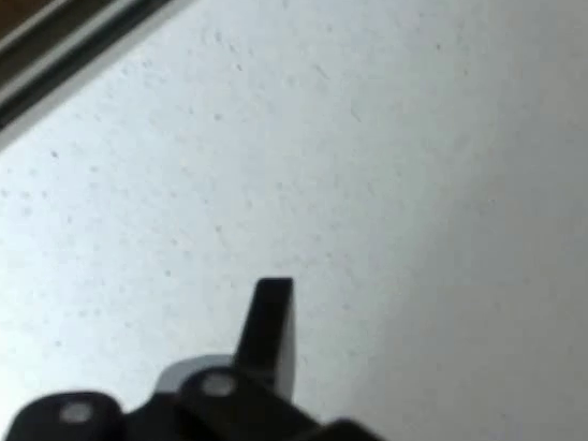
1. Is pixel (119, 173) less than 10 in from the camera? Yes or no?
No.
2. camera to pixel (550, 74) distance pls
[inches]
About 21.0 in.
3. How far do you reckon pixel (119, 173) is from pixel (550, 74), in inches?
About 11.7 in.
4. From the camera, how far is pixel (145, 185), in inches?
About 18.2 in.
